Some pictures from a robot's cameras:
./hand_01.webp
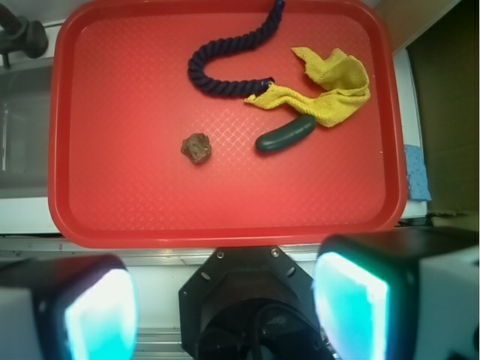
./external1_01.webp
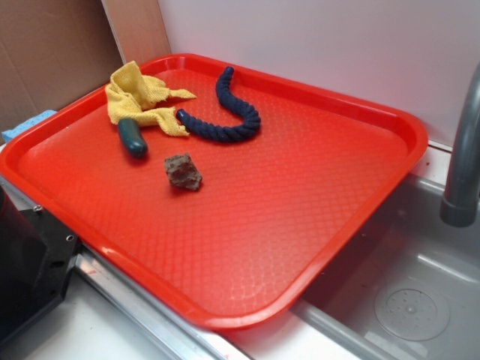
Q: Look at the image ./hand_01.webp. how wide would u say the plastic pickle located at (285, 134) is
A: 22mm
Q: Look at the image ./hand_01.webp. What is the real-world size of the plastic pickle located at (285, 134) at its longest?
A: 74mm
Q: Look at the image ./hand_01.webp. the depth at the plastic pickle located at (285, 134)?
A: 273mm
